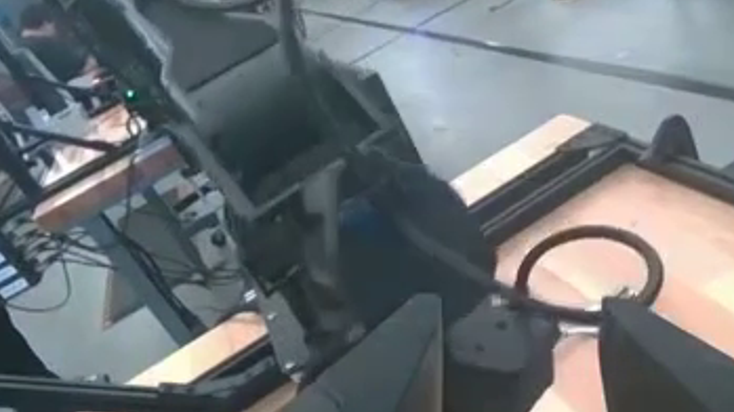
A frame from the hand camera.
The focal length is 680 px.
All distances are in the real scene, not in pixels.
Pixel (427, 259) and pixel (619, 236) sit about 0.42 meters from each other.
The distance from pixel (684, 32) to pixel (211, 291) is 2.45 meters.
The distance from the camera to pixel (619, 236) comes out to 0.63 meters.
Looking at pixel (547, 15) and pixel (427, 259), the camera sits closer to pixel (427, 259).
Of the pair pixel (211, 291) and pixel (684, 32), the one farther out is pixel (684, 32).
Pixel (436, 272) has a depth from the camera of 0.27 meters.
